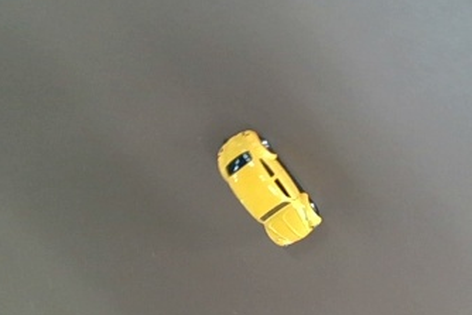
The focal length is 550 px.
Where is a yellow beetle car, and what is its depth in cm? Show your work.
Position in the image: (250, 167)
Endpoints: (229, 139), (303, 237)
Apparent size = sqrt((303 - 229)**2 + (237 - 139)**2) = 123 px
Actual size ~ 10.5 cm
Depth = focal length * actual size / apparent size = 550 * 10.5 / 123 = 47.0 cm
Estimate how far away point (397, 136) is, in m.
0.460
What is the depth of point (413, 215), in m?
0.478
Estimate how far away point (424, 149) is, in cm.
46.0
